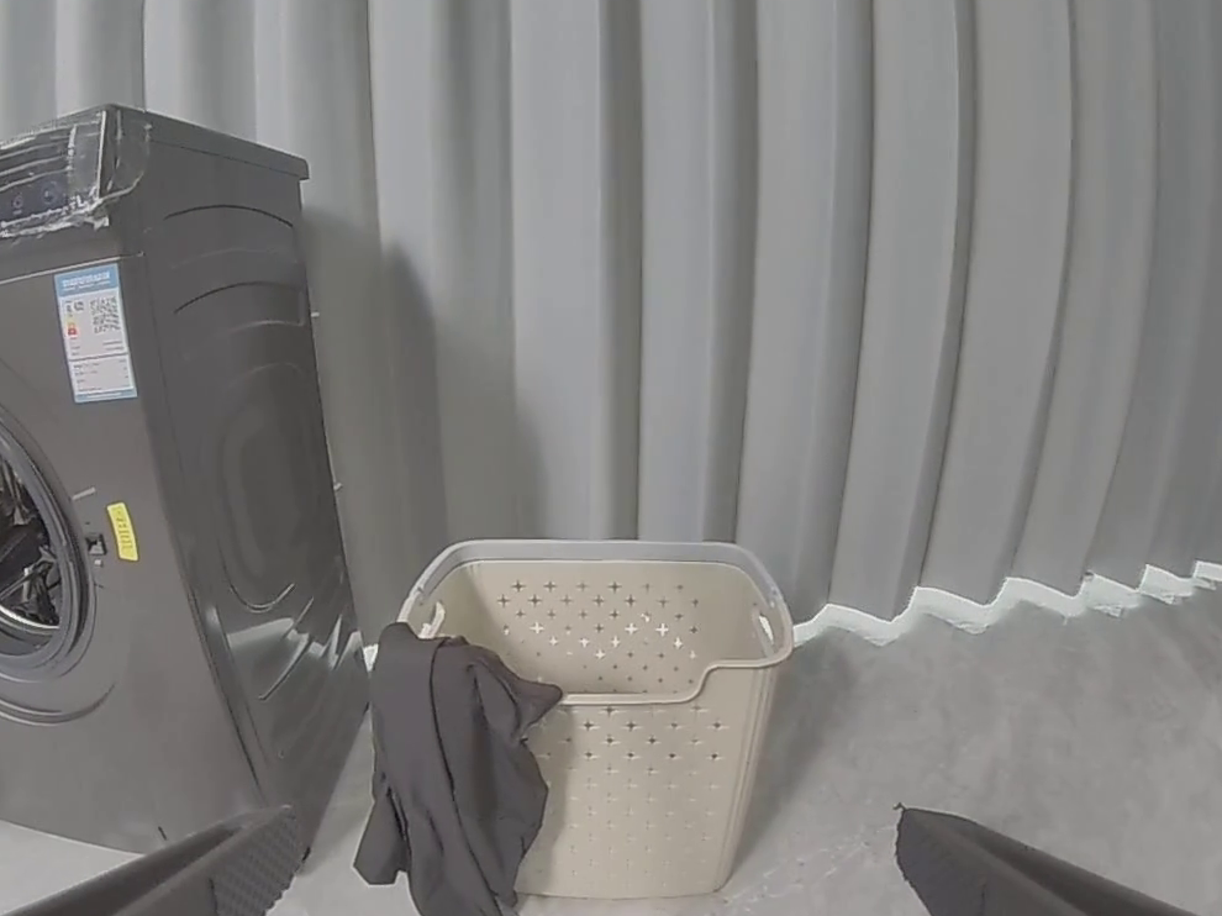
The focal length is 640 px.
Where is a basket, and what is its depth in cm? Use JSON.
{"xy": [620, 710], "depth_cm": 57.8}
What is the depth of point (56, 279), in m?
0.429
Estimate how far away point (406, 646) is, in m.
0.567
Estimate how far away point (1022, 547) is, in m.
1.225
